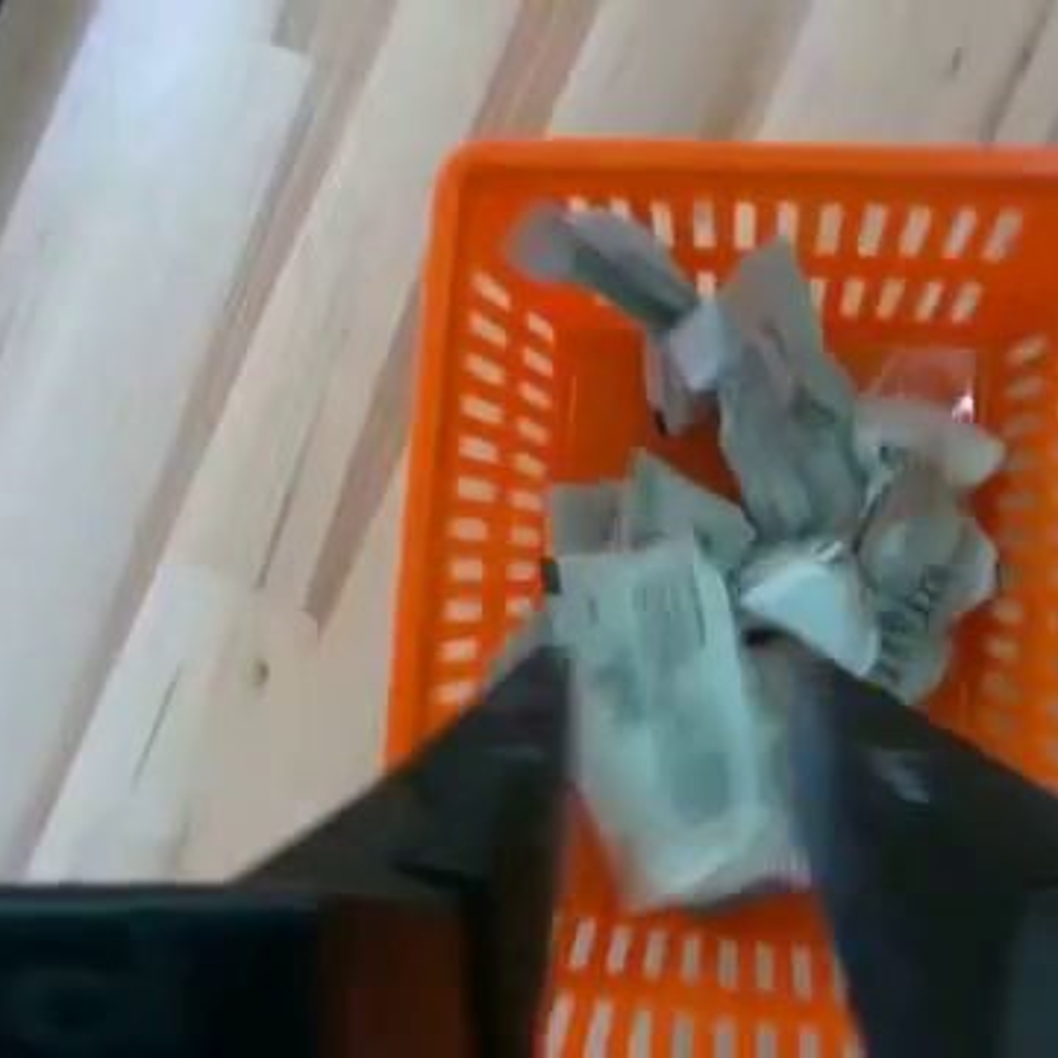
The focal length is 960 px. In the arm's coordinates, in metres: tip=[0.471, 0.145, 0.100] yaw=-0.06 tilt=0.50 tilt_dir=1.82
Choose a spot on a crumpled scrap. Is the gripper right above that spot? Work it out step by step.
Crumpled scrap: pixel (662, 721)
Going straight down, the gripper lands at: (721, 688)
Error right in the image ≈ -0.011 m
Error up in the image ≈ -0.006 m
Image right, in the arm's axes = (cos(yaw), sin(yaw)) = (cos(-0.06), sin(-0.06)) = (0.998, -0.060)
Image up, in the arm's axes = (-sin(yaw), cos(yaw)) = (0.060, 0.998)
Move = error right × image right + error up × image up = -0.011 × (0.998, -0.060) + (-0.006) × (0.060, 0.998) = (-0.011, -0.005) m
New position = tip + move = (0.471, 0.145) + (-0.011, -0.005) = (0.460, 0.140) m
Distance to move = √((-0.011)² + (-0.005)²) = 0.012 m
Lined up (within 0.02 m)? 0.012 < 0.02, so yes
